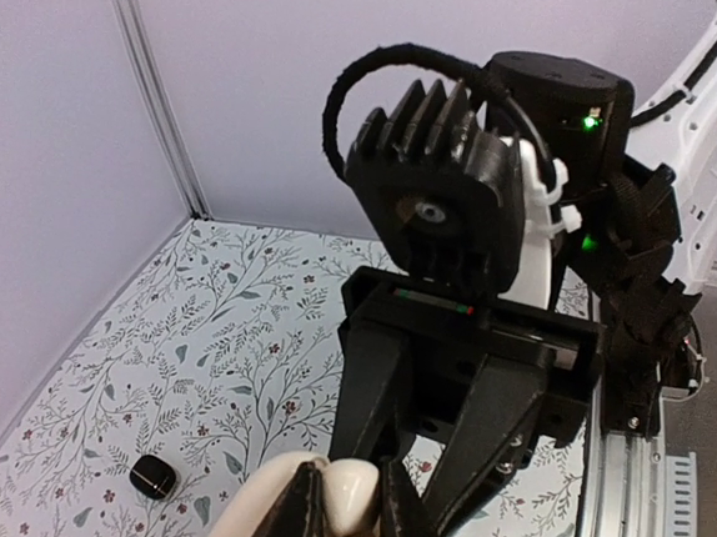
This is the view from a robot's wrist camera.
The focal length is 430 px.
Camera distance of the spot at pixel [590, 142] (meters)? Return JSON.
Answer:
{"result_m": 0.15}
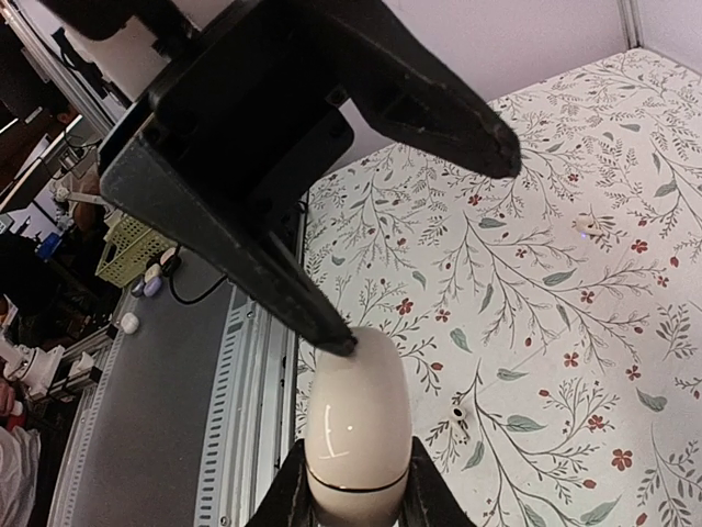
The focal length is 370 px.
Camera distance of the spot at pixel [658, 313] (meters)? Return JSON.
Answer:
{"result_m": 0.24}
